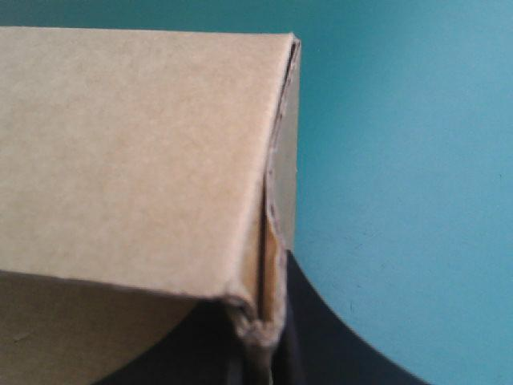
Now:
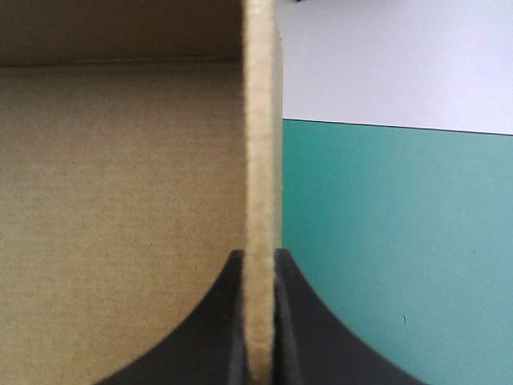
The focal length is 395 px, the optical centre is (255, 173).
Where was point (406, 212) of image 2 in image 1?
[511, 73]
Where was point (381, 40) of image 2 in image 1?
out of view
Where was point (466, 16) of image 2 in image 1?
out of view
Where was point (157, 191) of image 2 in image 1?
out of view
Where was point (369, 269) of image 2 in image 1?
[460, 122]
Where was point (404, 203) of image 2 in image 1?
[509, 63]
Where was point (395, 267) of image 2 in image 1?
[492, 124]
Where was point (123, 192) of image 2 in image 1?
out of view
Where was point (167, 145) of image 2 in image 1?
out of view
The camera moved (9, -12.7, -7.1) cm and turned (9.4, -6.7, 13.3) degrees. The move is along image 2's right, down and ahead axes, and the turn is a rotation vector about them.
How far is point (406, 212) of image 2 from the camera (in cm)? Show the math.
Same point in image 1: (511, 73)
Lens distortion: small
Without the rotation = (511, 73) rotated by (-9.4, 6.7, -13.3) degrees = (545, 71)
Parallax in y = 71 − 212 = -141 px
Pixels from centre = 71 − 173 = -102 px
Depth = (focal length × move down − pixels from centre × move ahead) ÷ parallax = (395 × (-12.7) − (-102) × (-7.1)) ÷ (-141) = (-5016.5 − 724.2) ÷ (-141) = -5740.7 ÷ (-141) = 40.7 cm
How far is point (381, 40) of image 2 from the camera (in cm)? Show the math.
Same point in image 1: out of view, so can't triangulate
Depth ≈ 48.9 cm
